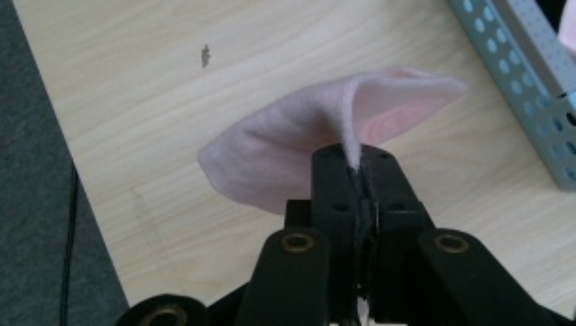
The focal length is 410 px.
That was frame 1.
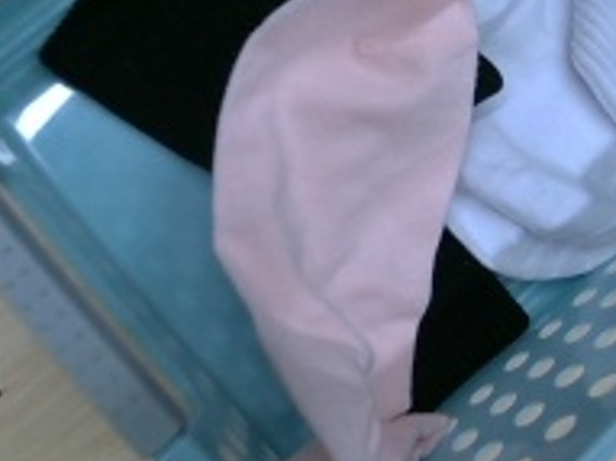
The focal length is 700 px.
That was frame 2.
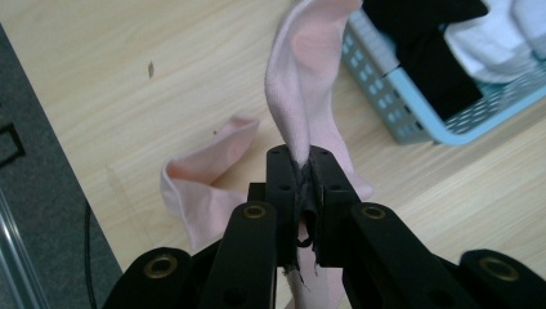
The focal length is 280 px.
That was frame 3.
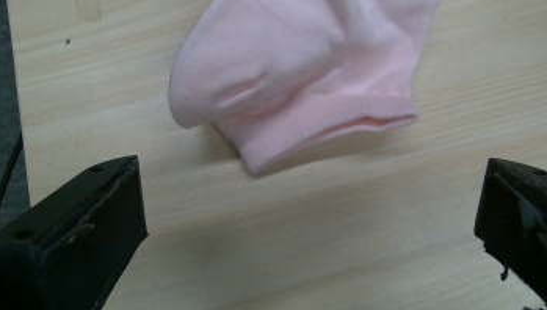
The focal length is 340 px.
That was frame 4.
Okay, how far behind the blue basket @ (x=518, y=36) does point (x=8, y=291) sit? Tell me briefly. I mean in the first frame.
Around 0.77 m, I think.
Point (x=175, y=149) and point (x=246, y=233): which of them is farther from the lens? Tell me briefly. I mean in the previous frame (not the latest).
Point (x=175, y=149) is farther.
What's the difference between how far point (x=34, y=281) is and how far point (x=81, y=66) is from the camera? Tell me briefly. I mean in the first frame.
Looks like 0.67 m.
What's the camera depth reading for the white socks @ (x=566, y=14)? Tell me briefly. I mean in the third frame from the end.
Close to 0.25 m.
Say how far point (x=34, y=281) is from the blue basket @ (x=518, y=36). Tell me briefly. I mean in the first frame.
I get 1.08 m.
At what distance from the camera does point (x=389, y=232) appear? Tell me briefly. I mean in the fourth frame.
Maybe 0.13 m.
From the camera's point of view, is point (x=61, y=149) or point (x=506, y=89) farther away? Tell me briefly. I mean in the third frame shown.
Point (x=61, y=149), it's more distant.
